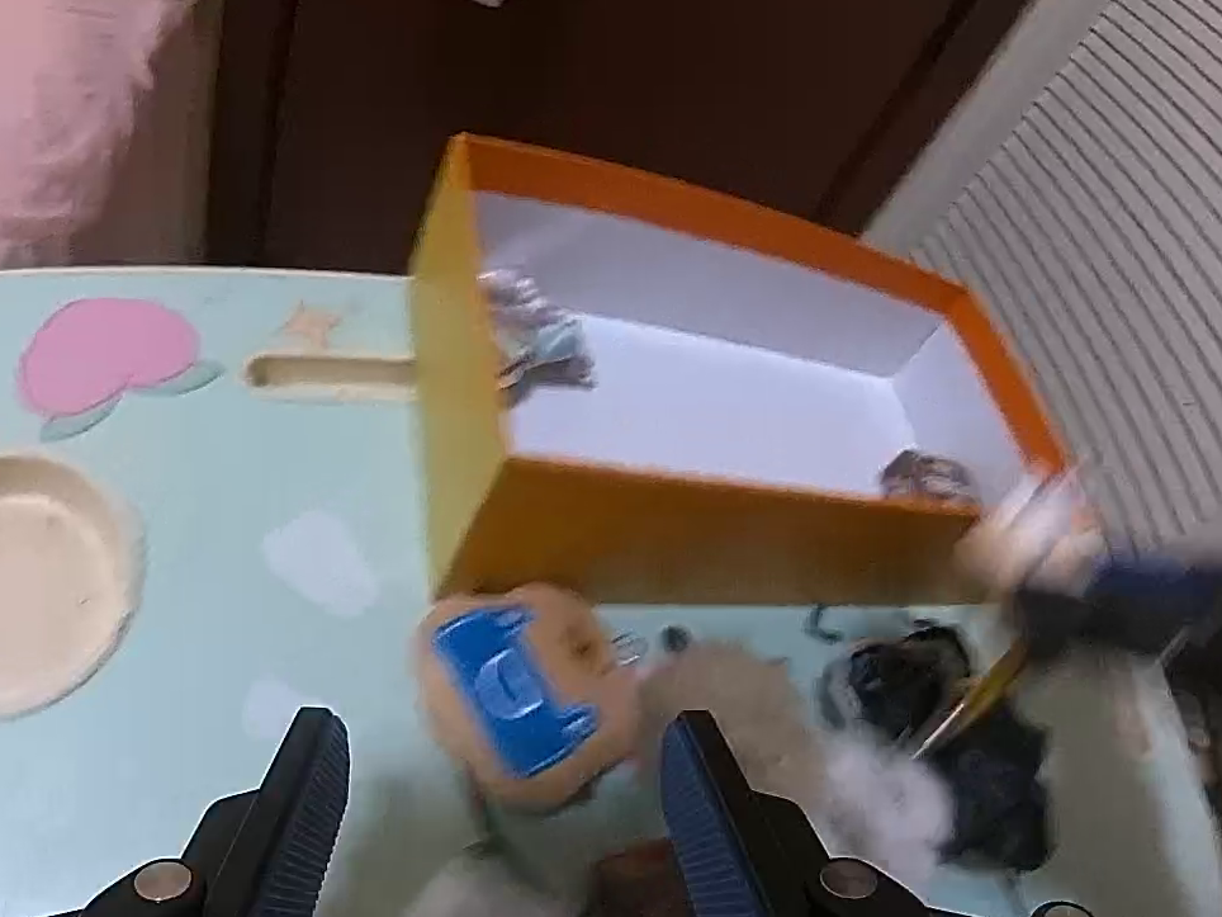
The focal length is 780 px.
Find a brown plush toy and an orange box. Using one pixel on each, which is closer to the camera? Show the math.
Brown plush toy: pixel (527, 693), depth ≈ 16.3 cm
Orange box: pixel (767, 360), depth ≈ 30.7 cm
Depths: 16.3 < 30.7
Closer: brown plush toy
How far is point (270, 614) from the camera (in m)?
0.19
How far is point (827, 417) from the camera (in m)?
0.30
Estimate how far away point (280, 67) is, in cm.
68.4
